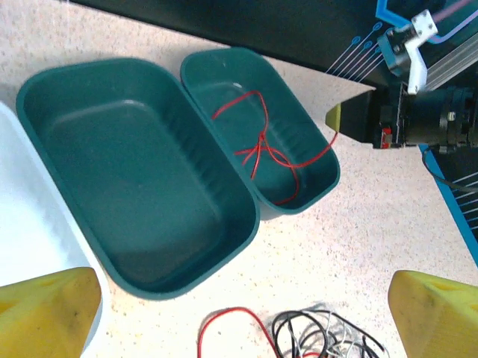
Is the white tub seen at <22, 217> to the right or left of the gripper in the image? left
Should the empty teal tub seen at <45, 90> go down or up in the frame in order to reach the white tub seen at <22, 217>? down
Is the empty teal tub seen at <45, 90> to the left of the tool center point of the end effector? yep
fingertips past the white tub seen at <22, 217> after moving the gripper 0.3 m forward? yep
